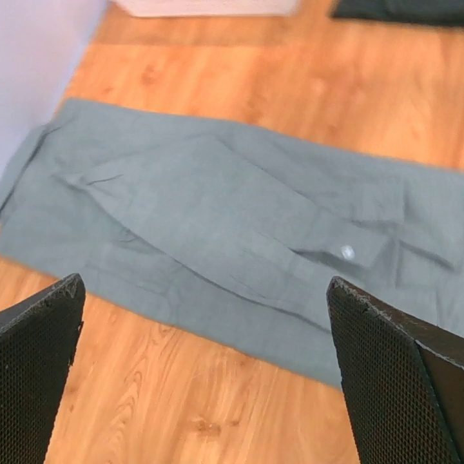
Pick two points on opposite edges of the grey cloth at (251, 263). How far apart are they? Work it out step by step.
Actual size ≈ 26.2 cm
Edges: (233, 347), (280, 134)
Size in pixels = √((280 - 233)² + (347 - 134)²) = 218 px
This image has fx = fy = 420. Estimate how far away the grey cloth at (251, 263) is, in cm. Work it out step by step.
Distance = focal length · actual size / size in pixels = 420 · 26.2 / 218 = 50.5 cm
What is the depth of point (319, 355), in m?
0.421
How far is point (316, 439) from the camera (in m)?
0.399
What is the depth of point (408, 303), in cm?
41.1
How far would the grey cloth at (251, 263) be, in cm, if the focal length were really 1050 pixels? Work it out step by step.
Distance = focal length · actual size / size in pixels = 1050 · 26.2 / 218 = 126.2 cm
